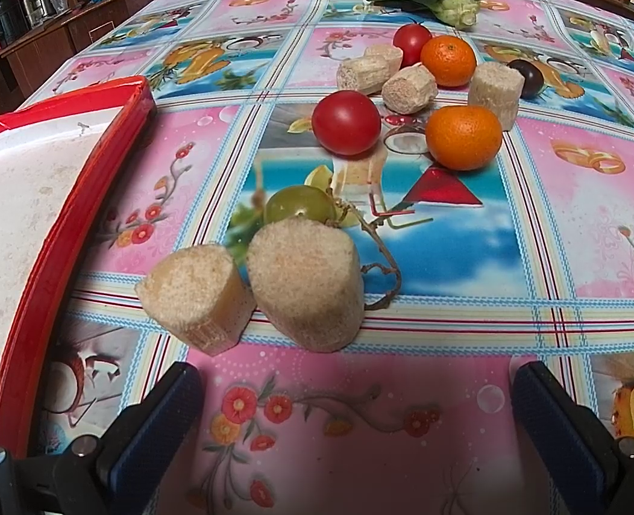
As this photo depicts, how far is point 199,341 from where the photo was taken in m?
0.108

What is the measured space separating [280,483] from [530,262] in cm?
12.0

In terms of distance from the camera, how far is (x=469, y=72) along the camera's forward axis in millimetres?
192

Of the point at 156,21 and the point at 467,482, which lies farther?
the point at 156,21

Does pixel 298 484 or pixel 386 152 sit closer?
pixel 298 484

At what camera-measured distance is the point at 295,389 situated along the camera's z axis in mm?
110

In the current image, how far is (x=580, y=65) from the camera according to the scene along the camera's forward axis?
0.815 ft

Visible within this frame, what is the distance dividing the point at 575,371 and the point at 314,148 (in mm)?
152

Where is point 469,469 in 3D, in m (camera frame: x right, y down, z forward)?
(0.043, 0.062, 0.089)

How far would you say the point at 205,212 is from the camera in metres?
0.160

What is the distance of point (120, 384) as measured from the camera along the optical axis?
0.375 feet

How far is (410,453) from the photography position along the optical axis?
9.4 cm

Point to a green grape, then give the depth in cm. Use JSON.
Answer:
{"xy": [299, 204], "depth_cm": 12.5}

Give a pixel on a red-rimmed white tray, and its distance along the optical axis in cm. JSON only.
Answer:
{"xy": [79, 185], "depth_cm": 13.8}

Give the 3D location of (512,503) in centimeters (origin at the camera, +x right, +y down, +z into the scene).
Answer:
(5.5, 7.3, 7.9)

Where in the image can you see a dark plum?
[529,78]

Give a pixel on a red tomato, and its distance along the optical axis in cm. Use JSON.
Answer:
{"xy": [346, 122], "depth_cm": 15.5}

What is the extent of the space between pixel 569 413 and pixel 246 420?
0.091 metres

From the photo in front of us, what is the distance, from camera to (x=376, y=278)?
13.2 cm

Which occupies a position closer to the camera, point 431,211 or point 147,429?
point 147,429
